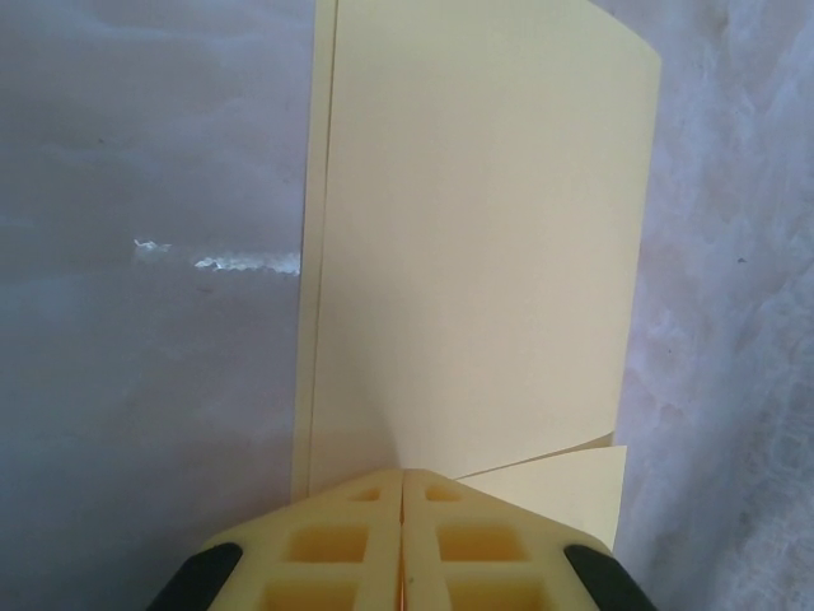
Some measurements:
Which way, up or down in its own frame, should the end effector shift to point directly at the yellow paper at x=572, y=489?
Down
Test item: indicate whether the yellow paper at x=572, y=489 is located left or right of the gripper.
Right
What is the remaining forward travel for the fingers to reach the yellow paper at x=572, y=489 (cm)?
3.0 centimeters
